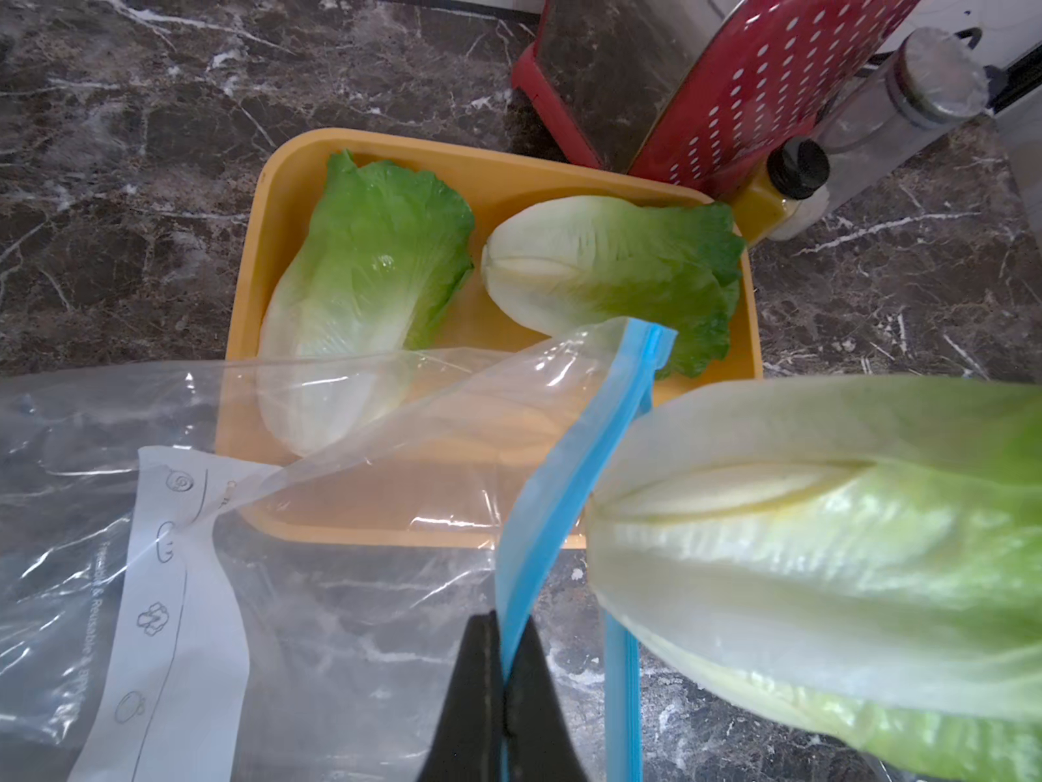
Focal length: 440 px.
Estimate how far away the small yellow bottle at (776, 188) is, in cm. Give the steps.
True size ~ 4.2 cm
Opposite edges: (756, 167), (796, 208)
Size in the image = sqrt((796 - 756)**2 + (208 - 167)**2) = 57 px
Distance from the camera = focal length * true size / size in the image = 440 * 4.2 / 57 = 32.4 cm
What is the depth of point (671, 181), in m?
0.351
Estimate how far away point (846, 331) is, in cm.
43.4
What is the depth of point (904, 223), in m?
0.482
